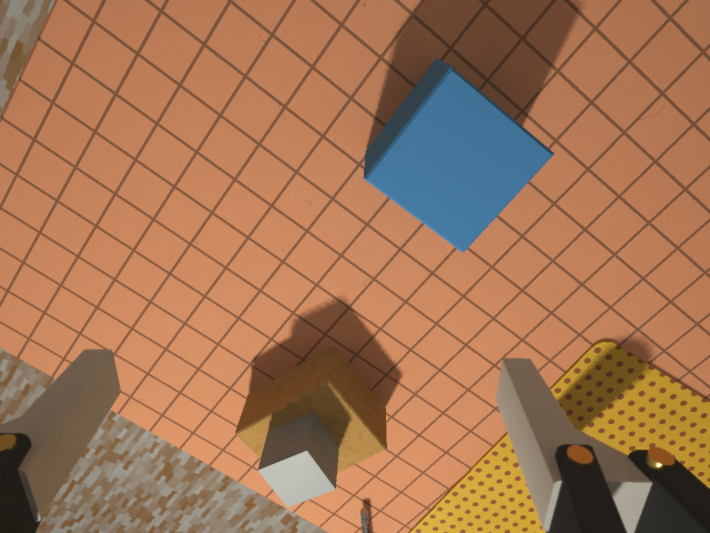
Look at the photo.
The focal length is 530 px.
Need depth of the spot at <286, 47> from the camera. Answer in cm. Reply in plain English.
Approximately 23.3 cm.
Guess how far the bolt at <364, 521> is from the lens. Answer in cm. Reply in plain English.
I'd estimate 34.1 cm.
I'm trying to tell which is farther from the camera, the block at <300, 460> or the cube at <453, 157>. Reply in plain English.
The block is farther.
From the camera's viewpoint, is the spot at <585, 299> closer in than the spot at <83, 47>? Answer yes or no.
no
